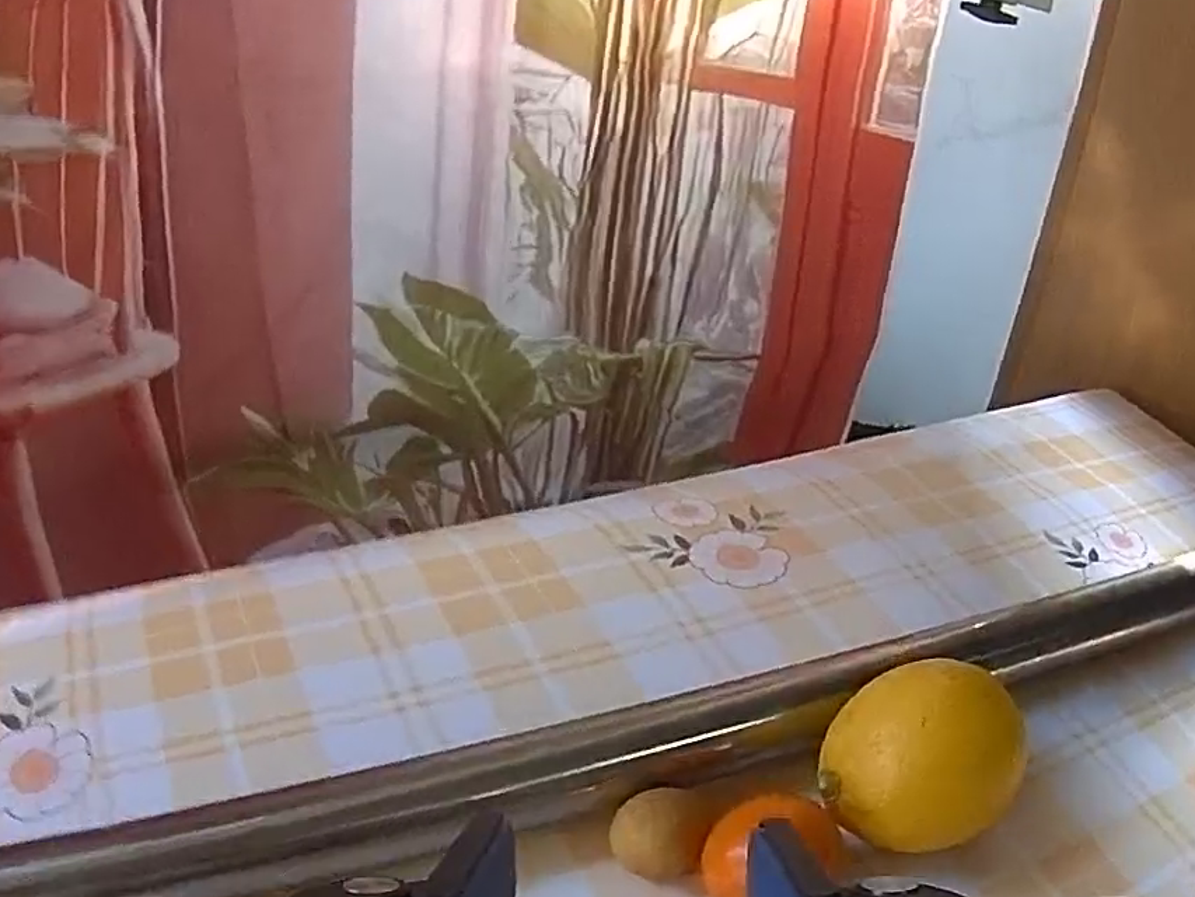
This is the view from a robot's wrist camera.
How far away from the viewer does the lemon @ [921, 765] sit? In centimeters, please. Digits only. 27
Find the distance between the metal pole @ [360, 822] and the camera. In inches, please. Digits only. 10
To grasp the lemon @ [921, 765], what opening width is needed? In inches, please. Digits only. 2
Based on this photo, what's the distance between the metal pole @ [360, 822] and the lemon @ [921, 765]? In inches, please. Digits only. 6
